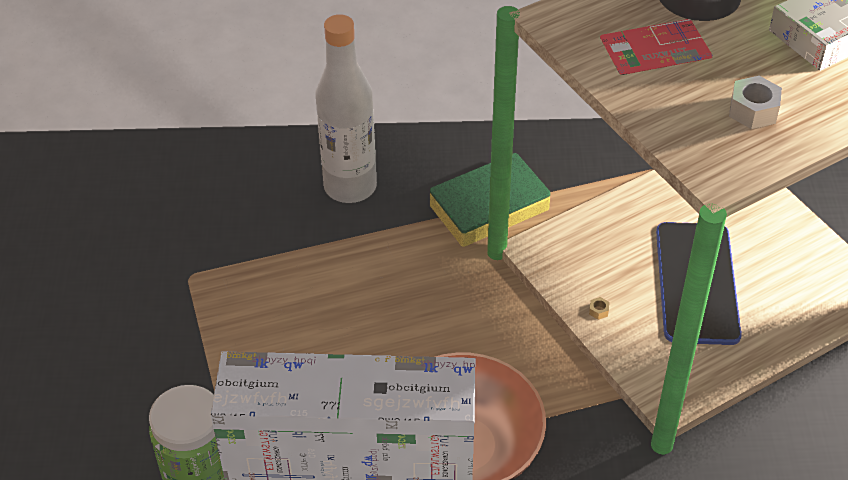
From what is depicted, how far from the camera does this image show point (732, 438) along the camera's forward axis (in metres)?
1.324

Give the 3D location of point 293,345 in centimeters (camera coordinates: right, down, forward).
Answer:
(-13.3, 10.7, 140.2)

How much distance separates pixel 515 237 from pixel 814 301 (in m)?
0.317

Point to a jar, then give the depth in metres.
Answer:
(185, 435), 1.157 metres

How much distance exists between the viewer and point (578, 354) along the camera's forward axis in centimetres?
139.1

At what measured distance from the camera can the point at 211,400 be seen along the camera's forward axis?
3.871 ft

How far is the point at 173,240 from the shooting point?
1498 millimetres

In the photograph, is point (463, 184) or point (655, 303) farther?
point (463, 184)

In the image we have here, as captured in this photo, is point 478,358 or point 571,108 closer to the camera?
point 478,358

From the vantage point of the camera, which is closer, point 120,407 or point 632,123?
point 632,123

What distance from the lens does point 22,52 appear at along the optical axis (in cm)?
280.7

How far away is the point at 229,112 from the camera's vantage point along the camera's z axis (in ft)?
8.808

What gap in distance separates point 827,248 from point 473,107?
129.7 cm

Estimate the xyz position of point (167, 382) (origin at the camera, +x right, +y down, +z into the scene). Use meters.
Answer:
(-0.256, 0.142, 1.373)

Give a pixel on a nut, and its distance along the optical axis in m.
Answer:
[599, 303], 1.410 m

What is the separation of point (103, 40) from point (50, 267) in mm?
1449

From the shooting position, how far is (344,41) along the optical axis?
1378mm

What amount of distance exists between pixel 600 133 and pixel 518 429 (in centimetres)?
43.4

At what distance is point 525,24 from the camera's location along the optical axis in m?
1.225
